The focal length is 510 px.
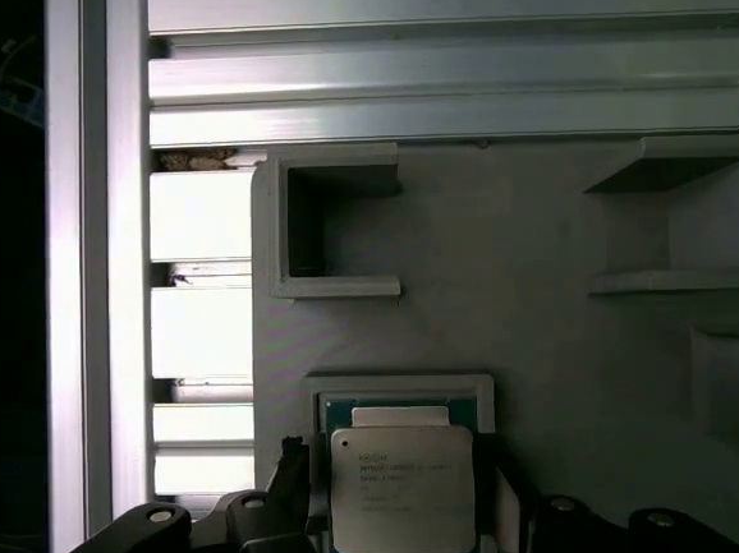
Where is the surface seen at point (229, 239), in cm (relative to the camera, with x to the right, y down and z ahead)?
(-4.8, -1.3, 17.4)

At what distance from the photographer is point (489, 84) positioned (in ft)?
0.570

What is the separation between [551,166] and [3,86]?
123.6 cm

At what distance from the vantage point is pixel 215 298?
0.172m

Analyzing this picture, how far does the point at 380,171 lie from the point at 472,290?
0.052 m

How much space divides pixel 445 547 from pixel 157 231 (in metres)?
0.138

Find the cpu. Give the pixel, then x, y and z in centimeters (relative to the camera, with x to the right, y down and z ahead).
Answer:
[402, 489], at (0.9, 6.2, 14.6)

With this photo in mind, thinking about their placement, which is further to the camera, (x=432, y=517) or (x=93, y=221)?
(x=93, y=221)

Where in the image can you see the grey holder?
(485, 387)

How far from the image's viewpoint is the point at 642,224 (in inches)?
6.38

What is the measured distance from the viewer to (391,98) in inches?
6.88

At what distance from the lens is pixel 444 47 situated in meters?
0.175

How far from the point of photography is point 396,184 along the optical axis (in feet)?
0.547

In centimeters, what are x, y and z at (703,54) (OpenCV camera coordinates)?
(11.3, -7.5, 17.1)

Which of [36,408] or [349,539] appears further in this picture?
[36,408]

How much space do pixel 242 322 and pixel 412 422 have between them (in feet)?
0.217

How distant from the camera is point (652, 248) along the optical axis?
0.162 meters

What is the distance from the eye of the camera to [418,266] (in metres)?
0.165

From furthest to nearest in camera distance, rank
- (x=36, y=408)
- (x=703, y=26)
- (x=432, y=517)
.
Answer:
1. (x=36, y=408)
2. (x=703, y=26)
3. (x=432, y=517)
